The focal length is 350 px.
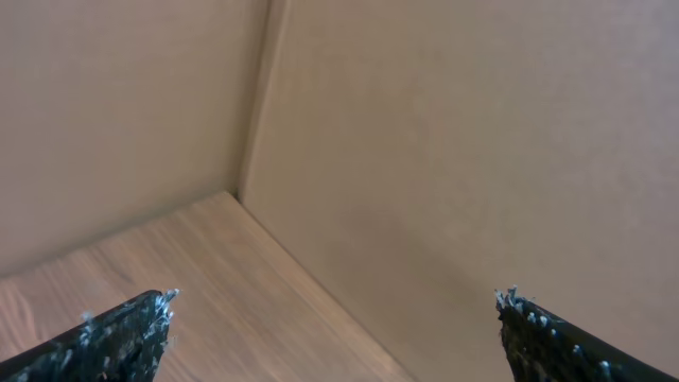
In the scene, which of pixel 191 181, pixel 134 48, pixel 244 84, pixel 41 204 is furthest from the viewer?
pixel 191 181

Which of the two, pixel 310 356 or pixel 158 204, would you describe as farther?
pixel 158 204

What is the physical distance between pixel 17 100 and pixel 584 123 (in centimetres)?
62.8

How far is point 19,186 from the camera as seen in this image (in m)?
0.474

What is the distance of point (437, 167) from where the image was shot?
1.421 feet

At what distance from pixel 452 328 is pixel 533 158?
0.279 m

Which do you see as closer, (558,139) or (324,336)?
(558,139)

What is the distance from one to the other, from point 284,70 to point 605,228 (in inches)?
18.63

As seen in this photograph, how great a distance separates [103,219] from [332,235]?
1.329 ft

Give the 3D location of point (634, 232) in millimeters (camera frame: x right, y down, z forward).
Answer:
(278, 39, 322)

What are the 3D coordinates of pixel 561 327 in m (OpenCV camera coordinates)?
(0.048, 0.030, 0.075)

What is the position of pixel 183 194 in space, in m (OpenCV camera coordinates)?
(-0.324, 0.006, 0.705)

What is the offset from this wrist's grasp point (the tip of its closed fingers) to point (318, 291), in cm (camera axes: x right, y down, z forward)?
(-4.2, 15.7, 56.8)

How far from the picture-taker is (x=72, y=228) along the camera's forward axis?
570 millimetres

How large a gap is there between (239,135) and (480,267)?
0.524 meters

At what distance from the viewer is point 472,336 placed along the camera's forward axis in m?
0.485

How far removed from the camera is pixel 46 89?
0.427 metres

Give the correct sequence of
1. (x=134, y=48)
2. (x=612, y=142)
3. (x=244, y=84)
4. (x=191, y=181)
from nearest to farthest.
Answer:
(x=612, y=142)
(x=134, y=48)
(x=244, y=84)
(x=191, y=181)

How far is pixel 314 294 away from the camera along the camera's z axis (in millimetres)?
655

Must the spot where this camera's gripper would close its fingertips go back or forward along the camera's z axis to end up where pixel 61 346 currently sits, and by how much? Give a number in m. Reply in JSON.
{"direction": "back", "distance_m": 0.033}

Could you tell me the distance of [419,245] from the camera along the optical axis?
49.3 cm

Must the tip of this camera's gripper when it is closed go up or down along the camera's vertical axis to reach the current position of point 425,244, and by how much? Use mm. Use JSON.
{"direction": "down", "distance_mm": 40}

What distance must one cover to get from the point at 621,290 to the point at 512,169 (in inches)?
6.29

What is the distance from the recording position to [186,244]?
0.652 m

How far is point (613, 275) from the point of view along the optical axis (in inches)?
13.58

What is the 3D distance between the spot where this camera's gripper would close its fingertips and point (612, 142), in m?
0.338

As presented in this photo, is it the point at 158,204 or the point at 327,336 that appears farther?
the point at 158,204
